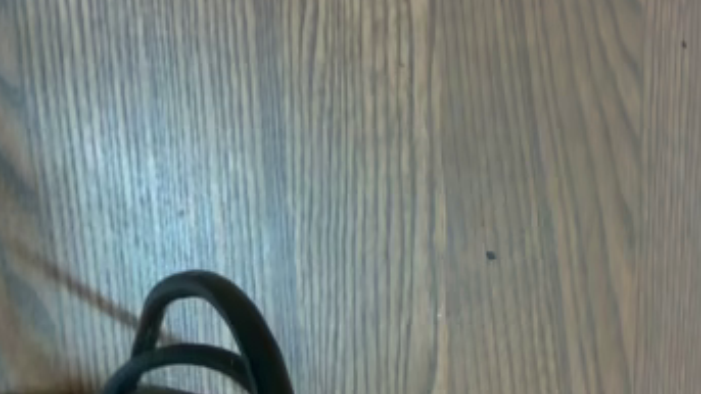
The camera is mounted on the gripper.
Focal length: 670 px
real distance the surface at [483, 190] to the surface at [614, 115]: 8.5 cm
estimated 3D distance, the surface at [665, 225] to the surface at [139, 58]: 28.1 cm
Distance (the surface at [88, 356], the surface at [311, 354]): 8.8 cm
the surface at [483, 190] range from camera: 30.3 cm
the surface at [139, 58] distance from lens: 22.7 cm
the surface at [614, 115] camera depth: 33.6 cm
depth to the surface at [665, 225]: 36.2 cm
distance from camera to the surface at [377, 335]: 28.4 cm
